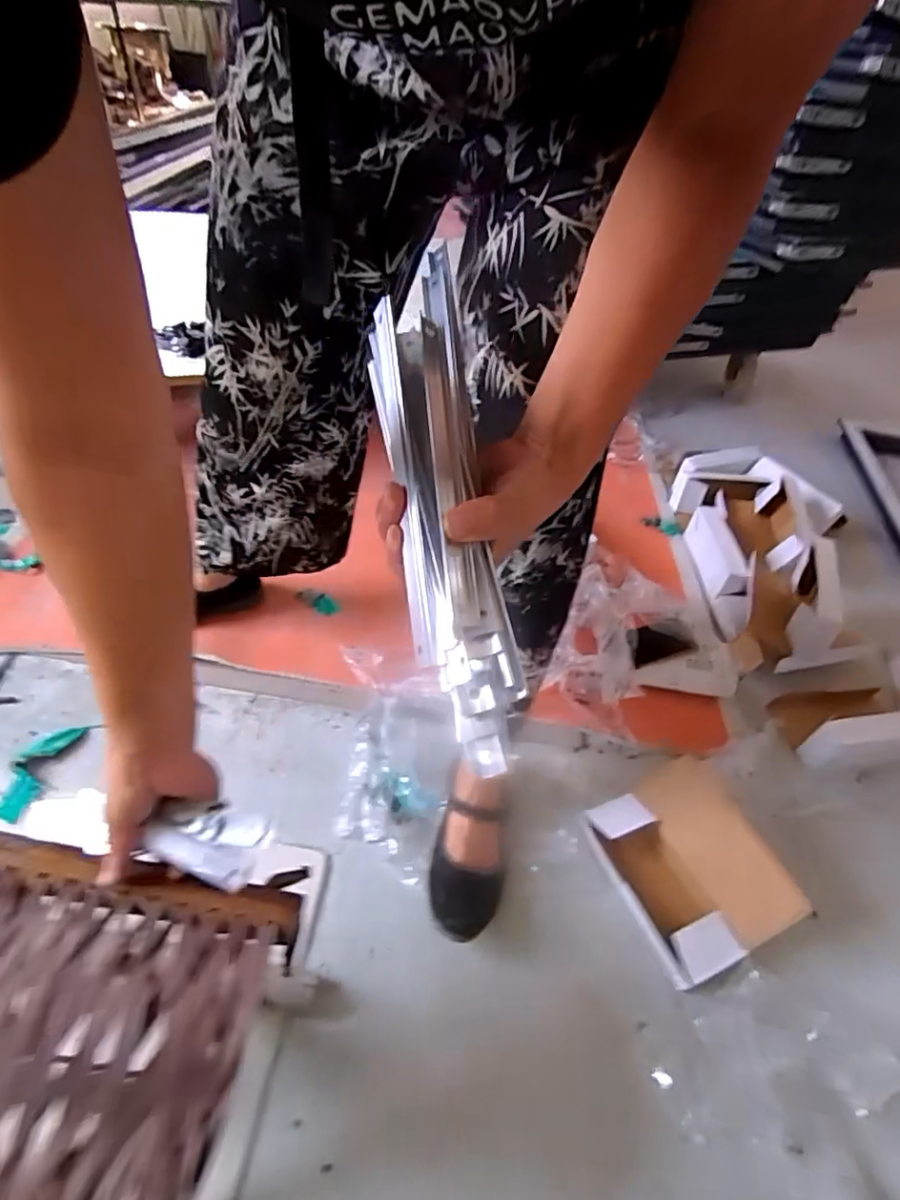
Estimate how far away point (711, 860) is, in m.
0.698
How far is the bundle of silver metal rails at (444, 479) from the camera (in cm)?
32.8
